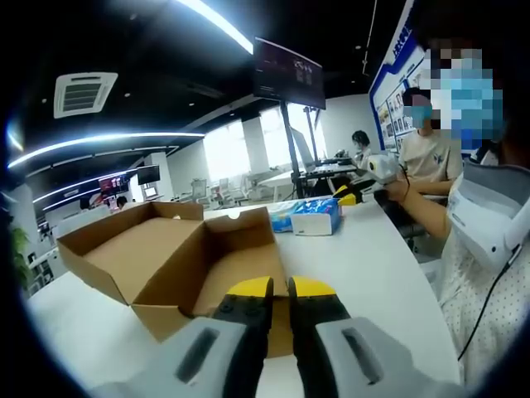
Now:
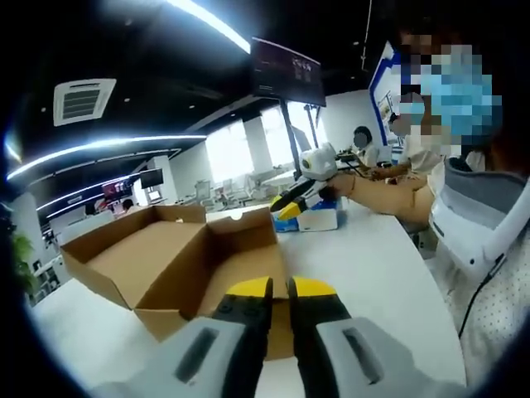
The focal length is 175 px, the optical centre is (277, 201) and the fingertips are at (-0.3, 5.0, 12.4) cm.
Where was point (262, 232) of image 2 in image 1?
[260, 232]
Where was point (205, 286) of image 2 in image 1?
[202, 283]
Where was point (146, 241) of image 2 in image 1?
[144, 237]
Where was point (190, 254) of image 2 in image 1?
[188, 252]
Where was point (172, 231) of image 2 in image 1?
[169, 228]
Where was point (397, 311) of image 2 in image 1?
[394, 312]
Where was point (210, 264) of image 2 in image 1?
[207, 261]
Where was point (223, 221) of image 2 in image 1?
[220, 220]
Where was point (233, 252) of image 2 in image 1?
[229, 250]
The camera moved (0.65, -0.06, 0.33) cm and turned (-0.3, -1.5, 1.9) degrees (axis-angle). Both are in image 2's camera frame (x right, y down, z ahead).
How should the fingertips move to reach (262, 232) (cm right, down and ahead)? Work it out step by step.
In image 1: (260, 232)
Lens distortion: small
With the camera's turn undone = (260, 232) rotated by (0.3, 1.5, -1.9) degrees = (266, 231)
Disparity in x = 266 - 262 = 4 px, too small to triangulate
Depth ≈ 36.1 cm
Right of the camera = (x - centre x) * depth / focal length = (262 - 277) * 36.1 / 175 = -3.1 cm
Down from the camera = (y - centre y) * depth / focal length = (232 - 201) * 36.1 / 175 = 6.4 cm
Offset = (right, down, depth) - fingertips = (-3.1, 6.4, 36.1) - (-0.3, 5.0, 12.4) = (-2.8, 1.4, 23.7) cm
Between the fingers? no
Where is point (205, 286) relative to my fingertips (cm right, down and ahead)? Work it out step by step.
In image 1: (202, 283)
Lens distortion: too large to triangulate
Depth ≈ 25.4 cm
Right of the camera ≈ -12.3 cm
Down from the camera ≈ 14.4 cm
Offset = (right, down, depth) - fingertips = (-12.3, 14.4, 25.4) - (-0.3, 5.0, 12.4) = (-12.0, 9.4, 13.0) cm
Between the fingers? no
